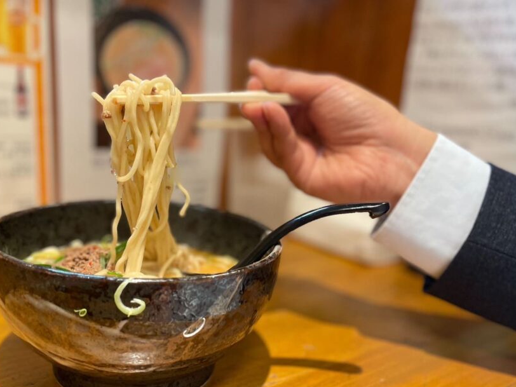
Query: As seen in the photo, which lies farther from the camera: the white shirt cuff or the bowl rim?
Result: the white shirt cuff
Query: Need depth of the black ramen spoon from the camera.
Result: 17.7 inches
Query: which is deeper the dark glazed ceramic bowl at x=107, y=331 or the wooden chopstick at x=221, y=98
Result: the wooden chopstick
